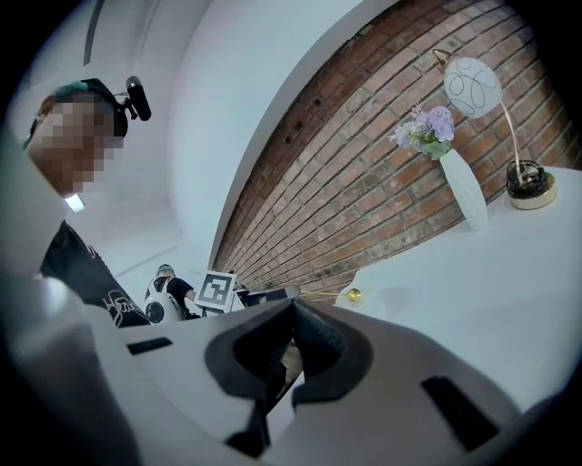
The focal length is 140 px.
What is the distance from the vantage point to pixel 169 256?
189.8 cm

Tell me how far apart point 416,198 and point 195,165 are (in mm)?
1339

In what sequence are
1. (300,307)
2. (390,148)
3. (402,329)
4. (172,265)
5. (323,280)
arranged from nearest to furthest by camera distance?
(402,329) → (300,307) → (390,148) → (323,280) → (172,265)

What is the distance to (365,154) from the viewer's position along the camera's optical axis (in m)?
0.391

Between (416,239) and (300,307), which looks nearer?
(300,307)

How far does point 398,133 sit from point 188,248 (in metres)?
2.900

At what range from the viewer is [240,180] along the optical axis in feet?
2.240

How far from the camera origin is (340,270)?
0.616 m

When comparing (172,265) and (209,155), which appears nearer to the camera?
(209,155)

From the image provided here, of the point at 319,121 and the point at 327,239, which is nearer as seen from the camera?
the point at 319,121

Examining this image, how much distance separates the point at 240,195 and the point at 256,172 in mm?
245

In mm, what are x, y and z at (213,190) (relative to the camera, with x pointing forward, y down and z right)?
(804, -271, -516)

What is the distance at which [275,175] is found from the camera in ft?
2.123

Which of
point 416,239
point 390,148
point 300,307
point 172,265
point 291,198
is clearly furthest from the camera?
point 172,265

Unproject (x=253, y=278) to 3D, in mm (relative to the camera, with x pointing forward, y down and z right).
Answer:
(1242, 435, -372)

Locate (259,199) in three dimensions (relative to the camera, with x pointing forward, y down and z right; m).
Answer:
(0.784, -0.191, -0.193)

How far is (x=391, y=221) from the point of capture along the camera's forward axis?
16.32 inches

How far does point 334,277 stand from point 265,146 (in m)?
0.743

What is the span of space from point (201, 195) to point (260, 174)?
614 mm

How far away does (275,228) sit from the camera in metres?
0.790

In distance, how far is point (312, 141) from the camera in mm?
479

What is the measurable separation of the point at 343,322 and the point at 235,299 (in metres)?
0.191

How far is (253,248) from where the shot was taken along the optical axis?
1035mm
